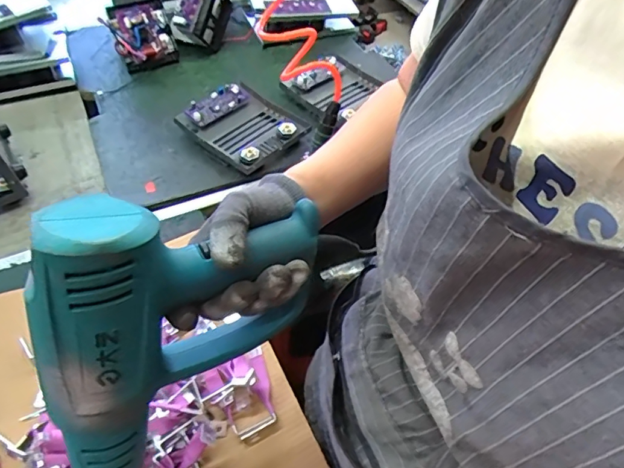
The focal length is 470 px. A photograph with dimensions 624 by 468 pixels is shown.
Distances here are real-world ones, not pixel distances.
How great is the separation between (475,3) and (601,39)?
7.8 centimetres

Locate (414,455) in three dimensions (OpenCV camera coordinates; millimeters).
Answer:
(72, 156, 330)

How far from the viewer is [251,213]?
0.332 m

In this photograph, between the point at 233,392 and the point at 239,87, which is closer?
the point at 233,392

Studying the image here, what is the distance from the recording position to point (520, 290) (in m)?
0.212

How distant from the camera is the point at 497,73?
232 mm

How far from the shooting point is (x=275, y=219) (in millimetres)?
347

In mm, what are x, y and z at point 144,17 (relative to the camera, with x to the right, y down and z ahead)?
(-316, -409, 886)

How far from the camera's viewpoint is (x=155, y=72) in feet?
2.977

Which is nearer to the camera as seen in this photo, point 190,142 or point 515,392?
point 515,392

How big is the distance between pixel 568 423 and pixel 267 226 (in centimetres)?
21.9

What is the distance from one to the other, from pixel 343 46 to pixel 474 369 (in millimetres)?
936

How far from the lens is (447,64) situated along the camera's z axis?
0.256 metres

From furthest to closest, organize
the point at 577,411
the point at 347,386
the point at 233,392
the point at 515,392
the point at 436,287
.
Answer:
the point at 233,392 > the point at 347,386 > the point at 436,287 > the point at 515,392 > the point at 577,411

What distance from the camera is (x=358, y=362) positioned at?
37.7 cm

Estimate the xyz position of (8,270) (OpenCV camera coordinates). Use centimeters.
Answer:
(-40.3, 4.8, 62.0)

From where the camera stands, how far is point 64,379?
0.281 metres

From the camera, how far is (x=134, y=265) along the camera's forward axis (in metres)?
0.268

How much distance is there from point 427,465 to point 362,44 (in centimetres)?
99.4

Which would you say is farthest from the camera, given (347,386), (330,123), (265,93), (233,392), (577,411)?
(265,93)

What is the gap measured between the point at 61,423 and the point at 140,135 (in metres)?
0.588

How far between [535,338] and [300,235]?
18.2 centimetres

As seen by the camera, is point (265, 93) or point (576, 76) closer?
point (576, 76)
